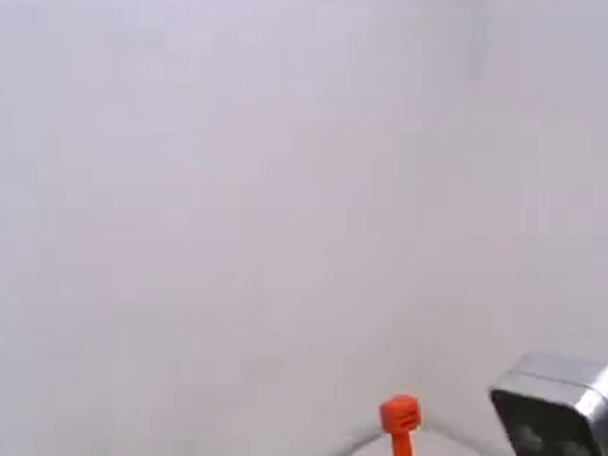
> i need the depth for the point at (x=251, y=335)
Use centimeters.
It's 68.0 cm away.
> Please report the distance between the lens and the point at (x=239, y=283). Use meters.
Looks like 0.645 m.
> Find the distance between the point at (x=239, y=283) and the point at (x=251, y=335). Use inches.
About 2.8 in apart.
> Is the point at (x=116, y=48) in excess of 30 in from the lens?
No.
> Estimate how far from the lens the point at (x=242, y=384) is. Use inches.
Approximately 27.0 in.
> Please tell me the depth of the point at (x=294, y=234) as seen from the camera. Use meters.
Depth: 0.696 m.
